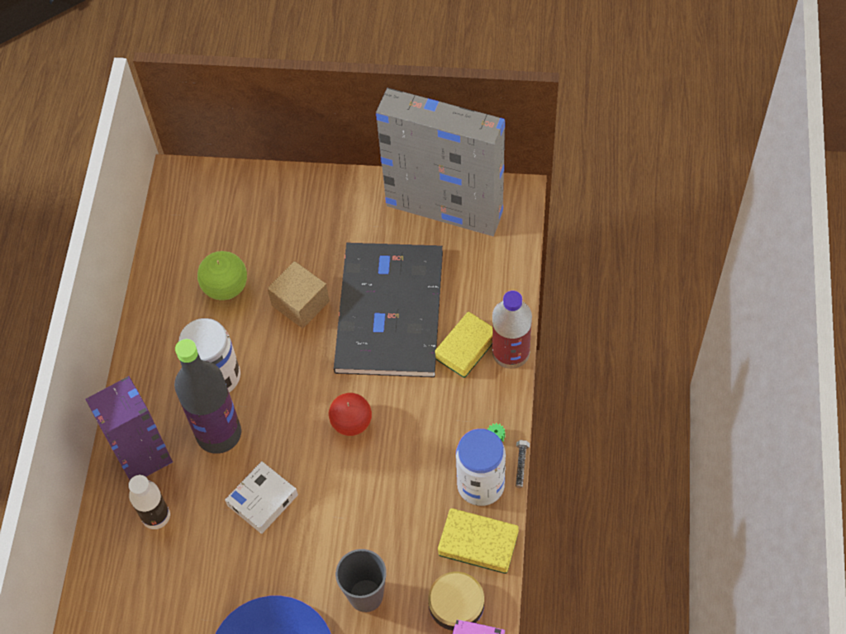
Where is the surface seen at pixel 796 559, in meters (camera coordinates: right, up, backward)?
(0.490, -0.318, -1.927)

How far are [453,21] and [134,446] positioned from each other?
6.361 ft

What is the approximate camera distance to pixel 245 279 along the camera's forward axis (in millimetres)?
2499

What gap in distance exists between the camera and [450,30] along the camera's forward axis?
3847 millimetres

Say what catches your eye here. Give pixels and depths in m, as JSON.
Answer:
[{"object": "box", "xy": [261, 497], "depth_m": 2.320}, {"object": "sponge", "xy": [478, 541], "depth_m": 2.270}]

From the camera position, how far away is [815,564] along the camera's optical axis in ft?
5.91

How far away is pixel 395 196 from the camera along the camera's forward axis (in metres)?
2.57

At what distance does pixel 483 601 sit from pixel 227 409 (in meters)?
0.49

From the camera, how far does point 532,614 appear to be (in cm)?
308.8

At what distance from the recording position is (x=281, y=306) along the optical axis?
2484mm

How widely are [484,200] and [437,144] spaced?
0.15 metres

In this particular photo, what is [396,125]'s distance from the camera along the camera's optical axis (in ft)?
7.80

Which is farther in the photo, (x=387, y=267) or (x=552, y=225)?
(x=552, y=225)

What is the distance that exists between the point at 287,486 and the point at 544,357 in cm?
117.3

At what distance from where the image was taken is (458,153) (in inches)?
93.75

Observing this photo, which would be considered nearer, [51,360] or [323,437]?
[51,360]

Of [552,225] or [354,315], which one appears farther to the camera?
[552,225]

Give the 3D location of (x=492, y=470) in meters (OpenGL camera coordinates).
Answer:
(0.106, -0.233, -2.219)
